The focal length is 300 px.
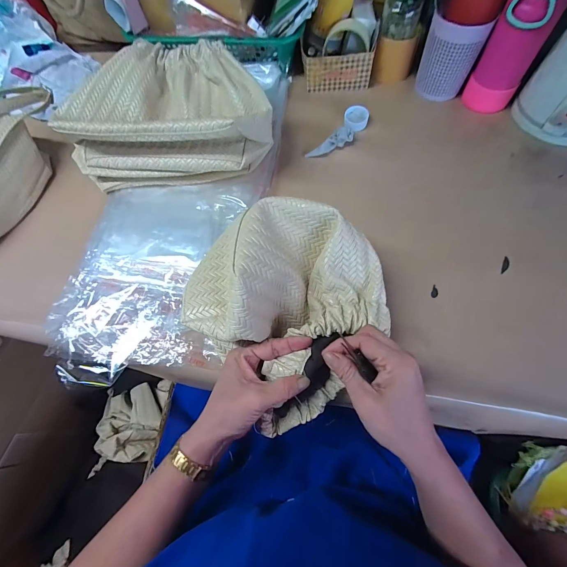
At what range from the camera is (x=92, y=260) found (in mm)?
445

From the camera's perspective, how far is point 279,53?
0.56 m

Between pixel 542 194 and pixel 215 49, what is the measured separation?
553 mm

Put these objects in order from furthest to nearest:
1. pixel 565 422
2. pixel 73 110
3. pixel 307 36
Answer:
1. pixel 307 36
2. pixel 73 110
3. pixel 565 422

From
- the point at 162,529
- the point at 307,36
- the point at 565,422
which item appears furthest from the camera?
the point at 307,36

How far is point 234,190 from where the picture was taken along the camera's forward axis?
0.48 metres

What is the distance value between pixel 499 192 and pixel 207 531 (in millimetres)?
575

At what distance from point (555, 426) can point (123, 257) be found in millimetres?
610

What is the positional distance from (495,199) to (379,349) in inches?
14.10

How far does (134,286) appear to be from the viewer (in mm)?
420

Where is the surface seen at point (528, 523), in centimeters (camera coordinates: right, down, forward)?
(33.7, 33.0, 40.7)

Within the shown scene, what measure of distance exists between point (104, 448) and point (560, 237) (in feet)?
3.41

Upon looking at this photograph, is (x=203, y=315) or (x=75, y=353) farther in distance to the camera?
(x=75, y=353)

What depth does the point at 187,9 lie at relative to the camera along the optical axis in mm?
520

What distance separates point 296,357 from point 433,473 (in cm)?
15.6

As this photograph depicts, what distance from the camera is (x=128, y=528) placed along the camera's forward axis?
0.28 m

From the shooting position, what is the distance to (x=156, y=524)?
0.887 feet

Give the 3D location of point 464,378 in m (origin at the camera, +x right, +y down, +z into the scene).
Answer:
(0.223, 0.117, 0.365)

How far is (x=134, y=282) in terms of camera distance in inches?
16.75

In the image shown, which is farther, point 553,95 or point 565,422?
point 553,95

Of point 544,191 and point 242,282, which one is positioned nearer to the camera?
point 242,282

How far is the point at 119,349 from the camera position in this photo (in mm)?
380

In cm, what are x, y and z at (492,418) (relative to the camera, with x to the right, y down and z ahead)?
(25.8, 16.6, 36.5)
